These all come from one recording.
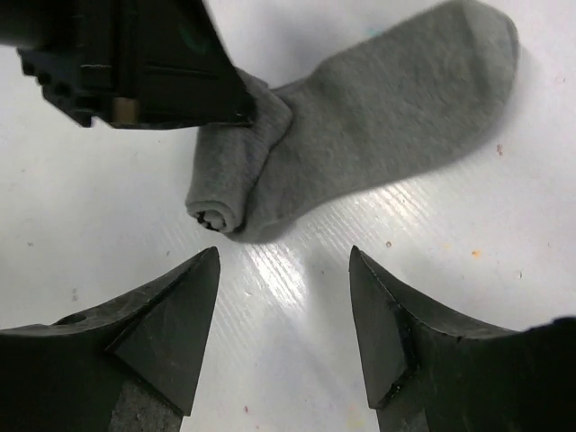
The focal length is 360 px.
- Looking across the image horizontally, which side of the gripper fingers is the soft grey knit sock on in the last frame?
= right
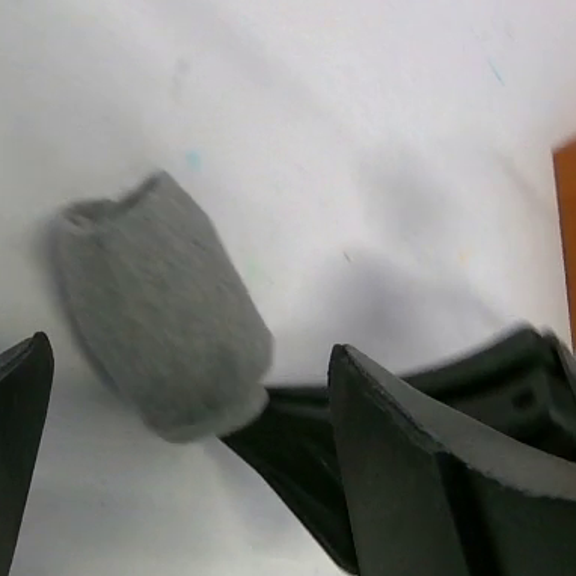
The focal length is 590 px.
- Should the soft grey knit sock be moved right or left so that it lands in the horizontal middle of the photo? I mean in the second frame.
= right
